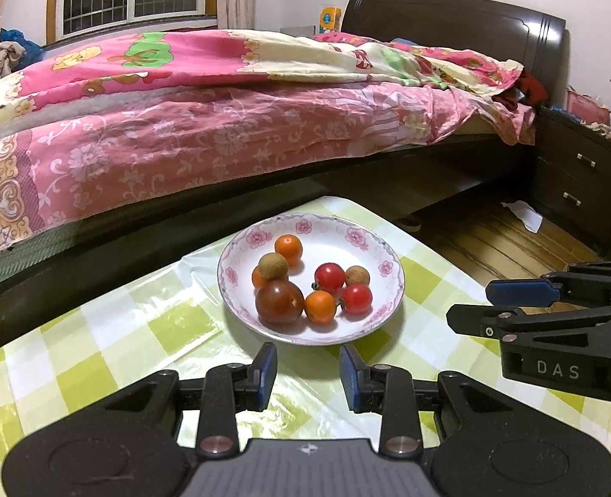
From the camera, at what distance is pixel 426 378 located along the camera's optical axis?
0.798 feet

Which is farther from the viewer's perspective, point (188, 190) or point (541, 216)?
point (541, 216)

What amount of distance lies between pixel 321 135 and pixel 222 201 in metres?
0.167

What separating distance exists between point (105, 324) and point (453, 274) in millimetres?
388

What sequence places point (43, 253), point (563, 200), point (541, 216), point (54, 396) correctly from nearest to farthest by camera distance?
point (54, 396), point (43, 253), point (563, 200), point (541, 216)

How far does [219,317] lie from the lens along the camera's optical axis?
28.7 centimetres

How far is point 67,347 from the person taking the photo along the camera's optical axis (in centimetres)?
22.7

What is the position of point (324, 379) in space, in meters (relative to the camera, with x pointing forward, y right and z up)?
(0.243, 0.015, -0.107)

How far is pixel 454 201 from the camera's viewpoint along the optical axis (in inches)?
43.94

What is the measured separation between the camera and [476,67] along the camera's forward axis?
3.520 feet

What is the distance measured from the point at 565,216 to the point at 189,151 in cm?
146.6

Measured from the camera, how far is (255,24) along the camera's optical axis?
2.398 m

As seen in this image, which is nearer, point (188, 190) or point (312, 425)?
point (312, 425)

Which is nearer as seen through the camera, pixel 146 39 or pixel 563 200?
pixel 146 39

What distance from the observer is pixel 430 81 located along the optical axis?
0.691 metres

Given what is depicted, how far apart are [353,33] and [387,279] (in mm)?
2278

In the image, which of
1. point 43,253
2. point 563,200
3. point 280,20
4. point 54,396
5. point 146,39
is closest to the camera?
point 54,396

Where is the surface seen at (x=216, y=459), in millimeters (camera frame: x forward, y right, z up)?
(53, -19, -44)

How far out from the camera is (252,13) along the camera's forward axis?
2258mm

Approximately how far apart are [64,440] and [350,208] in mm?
427

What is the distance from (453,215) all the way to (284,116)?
2.856ft

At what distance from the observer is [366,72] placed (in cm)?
50.3

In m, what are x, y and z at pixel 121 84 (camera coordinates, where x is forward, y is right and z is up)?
(0.265, -0.199, 0.183)
